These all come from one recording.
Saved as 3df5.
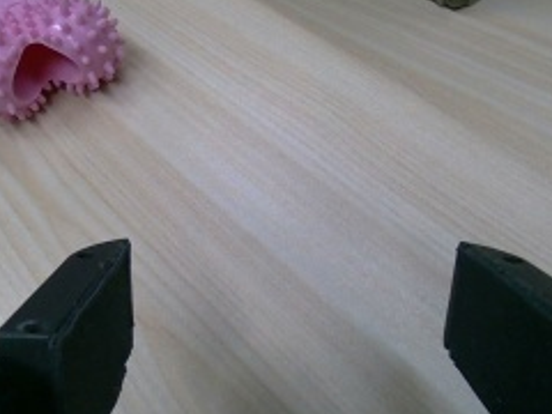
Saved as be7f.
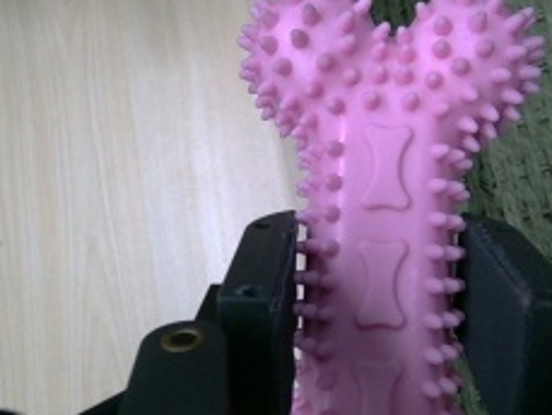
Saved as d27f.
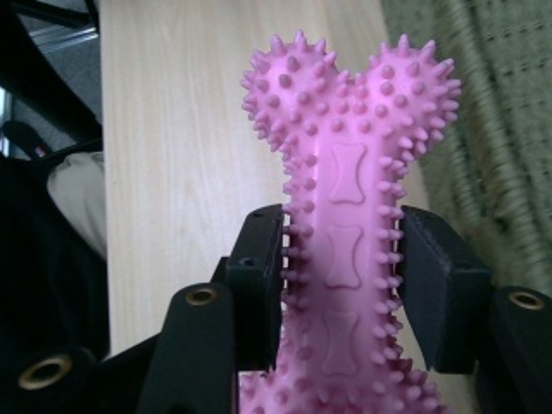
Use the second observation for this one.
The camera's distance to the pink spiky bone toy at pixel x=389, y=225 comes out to 3.0 in.
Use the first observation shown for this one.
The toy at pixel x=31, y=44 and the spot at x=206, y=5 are 2.8 in apart.
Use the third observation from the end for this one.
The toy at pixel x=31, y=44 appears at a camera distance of 6.6 in.
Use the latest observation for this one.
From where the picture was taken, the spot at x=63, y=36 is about 53.0 in away.
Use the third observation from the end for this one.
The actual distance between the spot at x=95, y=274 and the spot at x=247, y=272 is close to 2.6 in.
